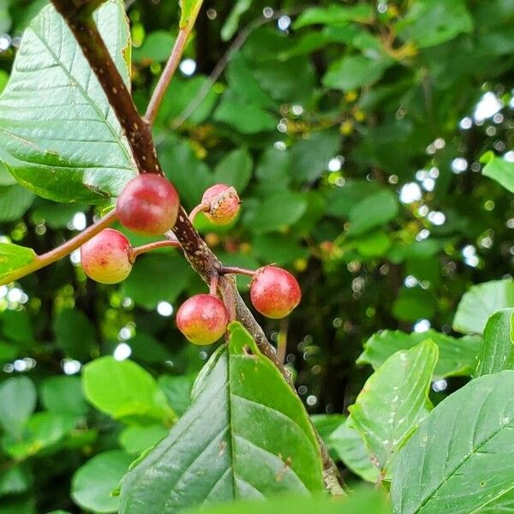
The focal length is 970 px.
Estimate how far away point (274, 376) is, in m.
0.12
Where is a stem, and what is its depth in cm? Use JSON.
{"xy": [169, 71], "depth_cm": 12.6}
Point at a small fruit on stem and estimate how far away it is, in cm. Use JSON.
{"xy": [148, 205], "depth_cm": 11.2}
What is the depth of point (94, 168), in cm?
13.8
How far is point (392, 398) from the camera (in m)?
0.16
